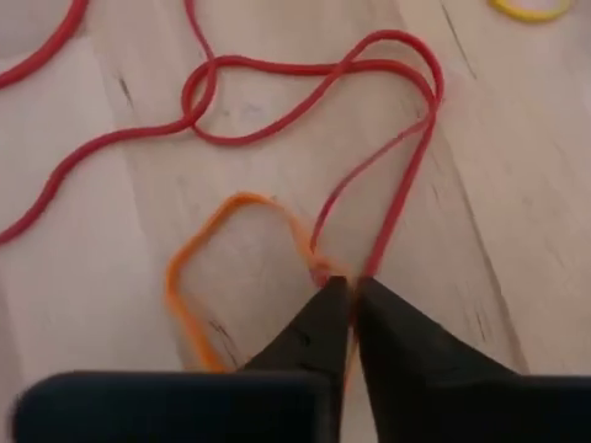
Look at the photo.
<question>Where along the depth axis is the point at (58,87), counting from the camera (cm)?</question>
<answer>12</answer>
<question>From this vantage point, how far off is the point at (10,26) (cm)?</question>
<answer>12</answer>
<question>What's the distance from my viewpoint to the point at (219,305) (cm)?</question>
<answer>11</answer>
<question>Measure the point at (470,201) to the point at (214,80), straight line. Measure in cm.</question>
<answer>8</answer>
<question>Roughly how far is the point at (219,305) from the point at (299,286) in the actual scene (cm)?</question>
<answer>2</answer>
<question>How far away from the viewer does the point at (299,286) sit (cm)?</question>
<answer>11</answer>
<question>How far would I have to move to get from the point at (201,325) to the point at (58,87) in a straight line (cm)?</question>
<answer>8</answer>
